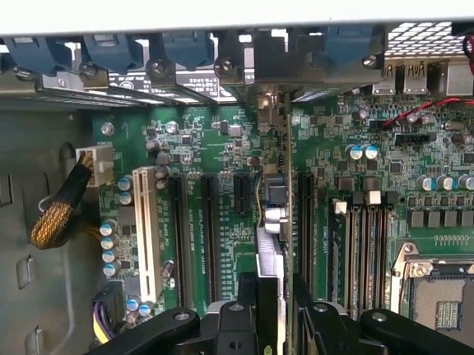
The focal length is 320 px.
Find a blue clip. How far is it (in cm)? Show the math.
Pixel: (185, 47)
Edges: (165, 51), (213, 49)
Size in pixels = √((213 - 165)² + (51 - 49)²) = 48 px
Real size ≈ 1.2 cm
Depth = focal length × real size / size in pixels = 320 × 1.2 / 48 = 8.0 cm
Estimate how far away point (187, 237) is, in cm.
21.4
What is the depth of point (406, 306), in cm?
21.4
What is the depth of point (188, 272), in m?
0.22
